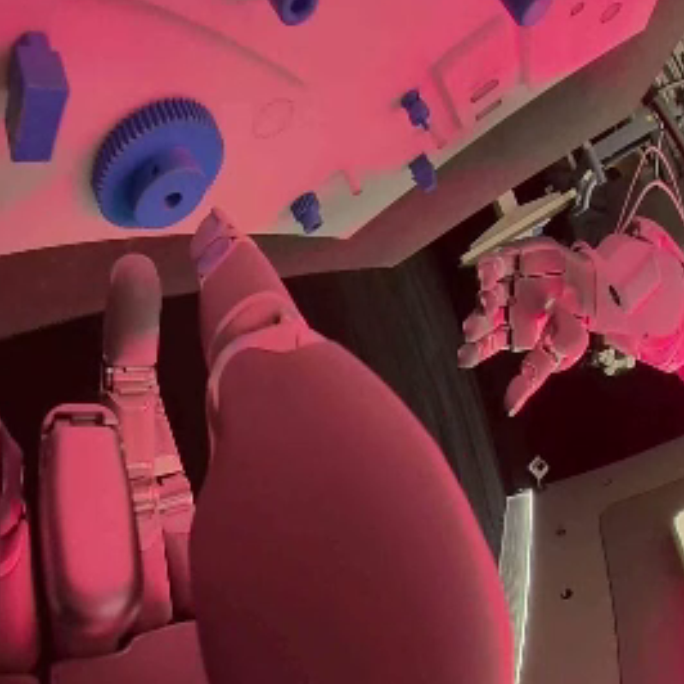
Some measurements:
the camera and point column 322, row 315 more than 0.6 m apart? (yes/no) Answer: Yes
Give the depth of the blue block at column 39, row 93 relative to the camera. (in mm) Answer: It's roughly 54 mm from the lens.
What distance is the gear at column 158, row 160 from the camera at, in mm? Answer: That's 118 mm.
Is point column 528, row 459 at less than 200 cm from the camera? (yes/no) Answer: No
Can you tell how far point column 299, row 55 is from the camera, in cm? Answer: Looks like 13.4 cm.
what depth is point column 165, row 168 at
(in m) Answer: About 0.118 m.
